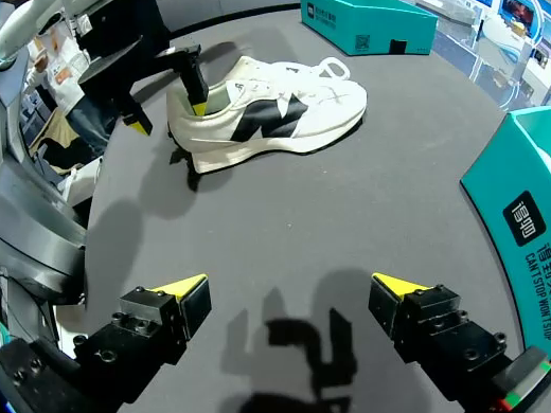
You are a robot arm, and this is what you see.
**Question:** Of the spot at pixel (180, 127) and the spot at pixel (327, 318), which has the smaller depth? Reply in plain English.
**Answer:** Between the spot at pixel (180, 127) and the spot at pixel (327, 318), the one closer to the camera is the spot at pixel (327, 318).

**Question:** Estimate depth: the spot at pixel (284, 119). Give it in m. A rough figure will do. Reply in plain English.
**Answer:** Along the camera's viewing axis, the spot at pixel (284, 119) is 0.27 metres out.

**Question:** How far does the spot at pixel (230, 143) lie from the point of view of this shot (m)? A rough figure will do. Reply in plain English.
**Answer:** From where the picture was taken, the spot at pixel (230, 143) is about 0.28 metres away.

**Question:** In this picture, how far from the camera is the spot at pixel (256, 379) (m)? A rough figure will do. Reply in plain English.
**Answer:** As far as I can tell, the spot at pixel (256, 379) is 0.18 metres from the camera.

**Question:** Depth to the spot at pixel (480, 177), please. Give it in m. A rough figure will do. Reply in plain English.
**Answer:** The spot at pixel (480, 177) is at a depth of 0.20 metres.

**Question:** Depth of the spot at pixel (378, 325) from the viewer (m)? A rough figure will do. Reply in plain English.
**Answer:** The camera is separated from the spot at pixel (378, 325) by 0.19 metres.

